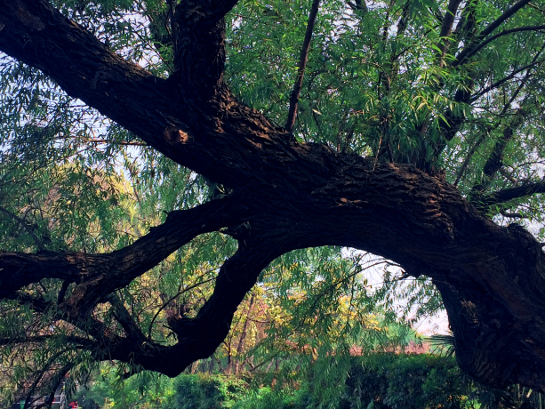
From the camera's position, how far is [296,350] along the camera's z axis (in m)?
7.31

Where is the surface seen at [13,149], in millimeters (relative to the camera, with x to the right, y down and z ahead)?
(-2325, -491, 5606)

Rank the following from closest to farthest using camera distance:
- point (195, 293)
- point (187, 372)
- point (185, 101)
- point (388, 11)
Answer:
point (185, 101) < point (388, 11) < point (195, 293) < point (187, 372)

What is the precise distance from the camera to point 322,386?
32.4 ft

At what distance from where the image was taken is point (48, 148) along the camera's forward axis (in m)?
5.75

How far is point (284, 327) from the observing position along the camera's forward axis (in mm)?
7099

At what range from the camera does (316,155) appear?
15.4 feet

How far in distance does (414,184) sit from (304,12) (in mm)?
2206

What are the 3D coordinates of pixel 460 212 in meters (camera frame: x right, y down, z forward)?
(1.41, 0.06, 4.88)

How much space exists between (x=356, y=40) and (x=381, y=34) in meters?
0.57

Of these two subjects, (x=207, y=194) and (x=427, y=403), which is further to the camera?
(x=427, y=403)

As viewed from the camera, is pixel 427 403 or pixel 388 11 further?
pixel 427 403

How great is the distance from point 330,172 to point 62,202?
2522 millimetres

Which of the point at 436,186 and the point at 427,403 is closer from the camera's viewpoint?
the point at 436,186

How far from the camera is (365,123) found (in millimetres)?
5265

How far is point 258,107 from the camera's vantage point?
234 inches

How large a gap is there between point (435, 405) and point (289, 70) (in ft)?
15.3

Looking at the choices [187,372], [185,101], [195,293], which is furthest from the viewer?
[187,372]

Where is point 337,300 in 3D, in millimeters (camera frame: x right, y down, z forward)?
(741, 1110, 7405)

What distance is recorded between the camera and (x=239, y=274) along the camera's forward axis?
5.36 metres

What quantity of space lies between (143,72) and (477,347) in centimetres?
356

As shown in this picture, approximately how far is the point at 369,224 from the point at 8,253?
2.55 m

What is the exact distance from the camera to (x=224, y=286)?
17.5 feet
